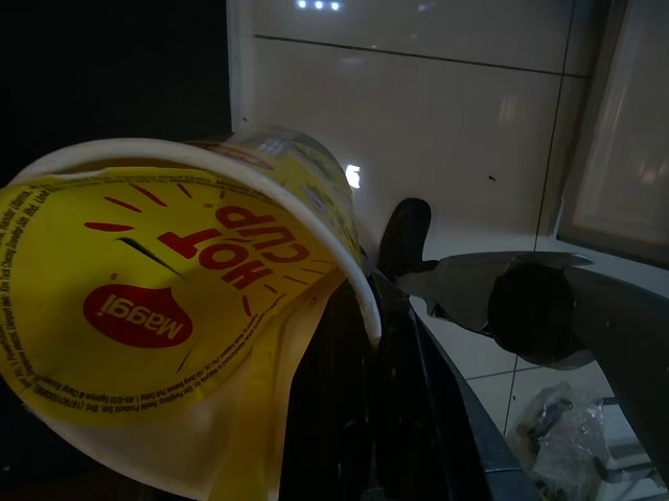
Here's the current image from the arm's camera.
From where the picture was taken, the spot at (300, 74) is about 58.7 centimeters away.
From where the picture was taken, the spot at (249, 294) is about 13.4 centimeters away.
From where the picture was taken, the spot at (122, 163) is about 6.9 centimeters away.
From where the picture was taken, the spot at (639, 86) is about 67.2 centimeters away.
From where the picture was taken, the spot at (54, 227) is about 7.5 centimeters away.
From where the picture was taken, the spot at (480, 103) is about 67.6 centimeters away.
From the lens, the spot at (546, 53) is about 67.6 centimeters away.
